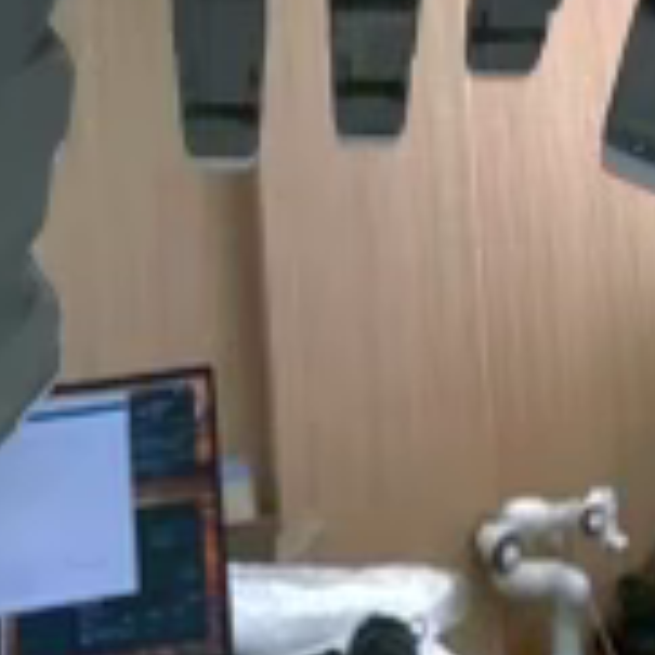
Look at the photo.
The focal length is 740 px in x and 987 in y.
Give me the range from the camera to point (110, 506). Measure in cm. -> About 101.6 centimetres.
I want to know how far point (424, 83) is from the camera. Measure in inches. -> I'd estimate 111.2 inches.
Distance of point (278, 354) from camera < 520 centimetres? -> Yes
